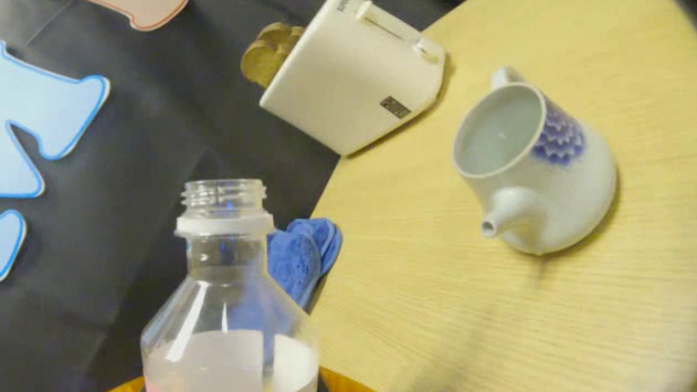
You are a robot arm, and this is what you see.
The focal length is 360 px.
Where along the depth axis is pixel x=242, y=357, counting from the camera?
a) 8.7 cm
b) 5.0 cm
a
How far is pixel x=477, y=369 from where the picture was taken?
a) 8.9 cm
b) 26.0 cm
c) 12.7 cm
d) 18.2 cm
d
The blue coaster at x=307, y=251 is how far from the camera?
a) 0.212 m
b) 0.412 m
b
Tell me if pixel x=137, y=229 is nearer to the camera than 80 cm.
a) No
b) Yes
b
